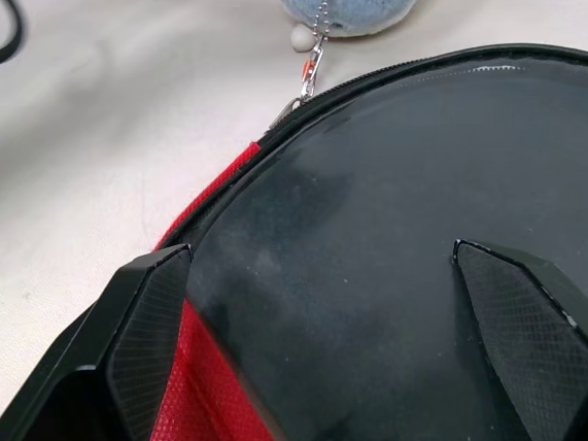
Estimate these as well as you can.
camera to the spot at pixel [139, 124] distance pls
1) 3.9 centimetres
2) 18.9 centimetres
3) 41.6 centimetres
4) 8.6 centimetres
2
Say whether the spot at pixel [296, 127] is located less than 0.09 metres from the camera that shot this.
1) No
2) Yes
1
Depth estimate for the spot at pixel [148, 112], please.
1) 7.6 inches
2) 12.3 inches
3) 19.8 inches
1
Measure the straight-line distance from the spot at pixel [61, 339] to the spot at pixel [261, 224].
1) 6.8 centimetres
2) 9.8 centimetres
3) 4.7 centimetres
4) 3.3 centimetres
1
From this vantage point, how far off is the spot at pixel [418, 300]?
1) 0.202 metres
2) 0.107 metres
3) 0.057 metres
2
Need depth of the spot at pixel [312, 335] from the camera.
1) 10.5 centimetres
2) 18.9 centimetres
1
